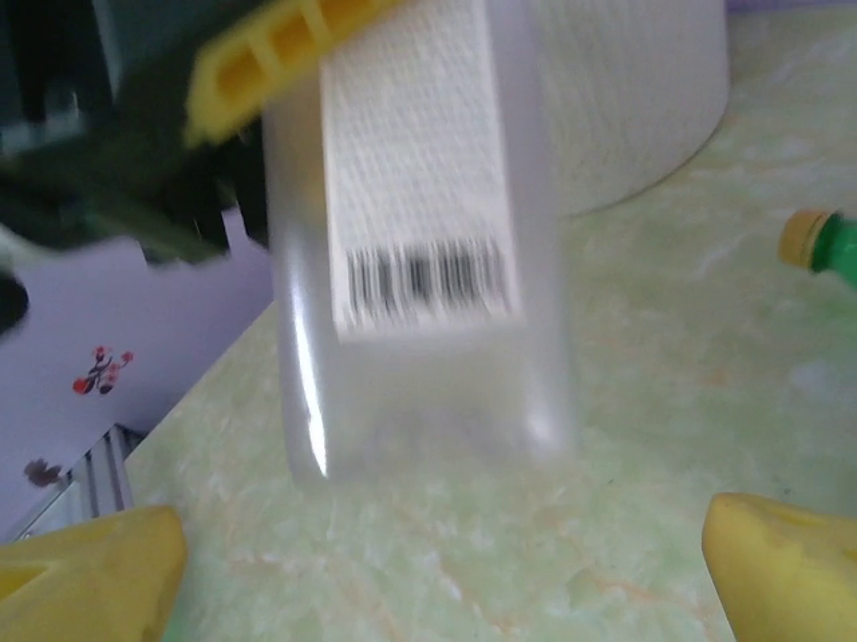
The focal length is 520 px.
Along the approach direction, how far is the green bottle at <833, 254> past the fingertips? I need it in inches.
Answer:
About 6.7 inches.
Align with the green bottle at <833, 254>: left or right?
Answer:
Hmm, right.
